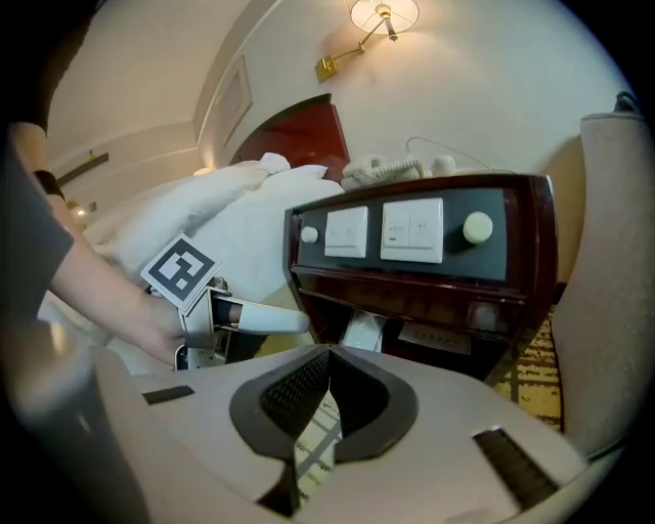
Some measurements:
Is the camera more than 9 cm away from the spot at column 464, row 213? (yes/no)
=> yes
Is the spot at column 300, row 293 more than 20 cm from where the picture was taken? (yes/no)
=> yes
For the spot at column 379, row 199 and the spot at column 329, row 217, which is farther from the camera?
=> the spot at column 329, row 217
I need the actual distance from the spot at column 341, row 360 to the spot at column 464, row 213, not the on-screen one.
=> 22 cm
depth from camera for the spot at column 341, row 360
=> 9 cm
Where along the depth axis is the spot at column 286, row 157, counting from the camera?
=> 83 cm
